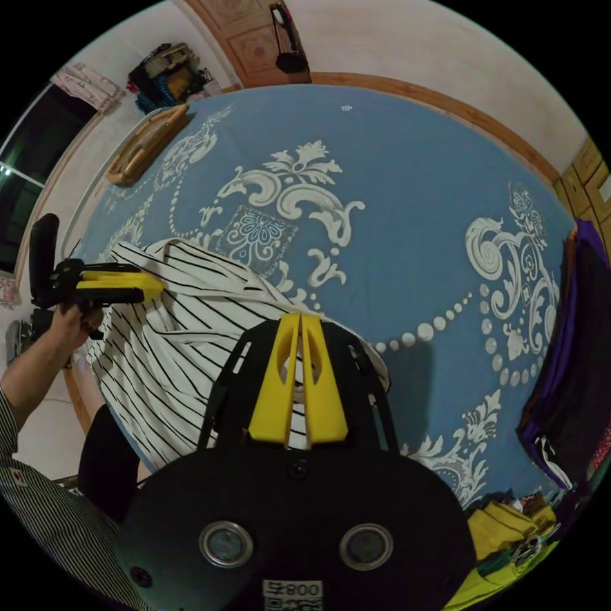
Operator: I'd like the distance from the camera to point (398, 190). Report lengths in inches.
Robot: 13.2 in
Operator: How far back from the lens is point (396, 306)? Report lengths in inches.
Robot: 11.8 in
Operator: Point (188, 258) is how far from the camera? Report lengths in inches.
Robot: 15.6 in
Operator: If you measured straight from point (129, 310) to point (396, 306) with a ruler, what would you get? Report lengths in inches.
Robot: 25.0 in
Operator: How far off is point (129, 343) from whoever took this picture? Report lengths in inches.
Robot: 14.4 in
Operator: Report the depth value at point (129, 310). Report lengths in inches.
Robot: 15.6 in
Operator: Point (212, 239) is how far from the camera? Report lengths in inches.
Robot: 16.1 in
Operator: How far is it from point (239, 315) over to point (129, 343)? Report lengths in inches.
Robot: 13.4 in
